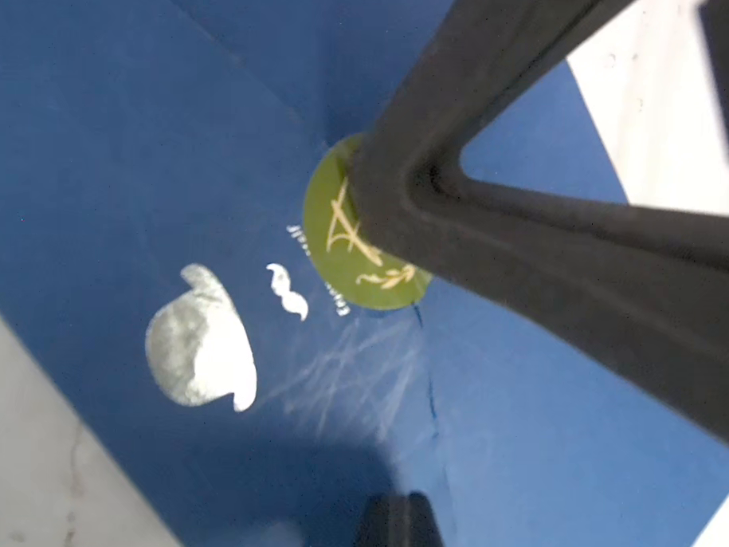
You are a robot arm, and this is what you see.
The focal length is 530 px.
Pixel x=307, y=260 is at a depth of 9.2 centimeters.
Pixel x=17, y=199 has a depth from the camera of 7.6 centimeters.
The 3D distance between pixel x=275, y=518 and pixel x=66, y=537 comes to 3.0 centimeters.
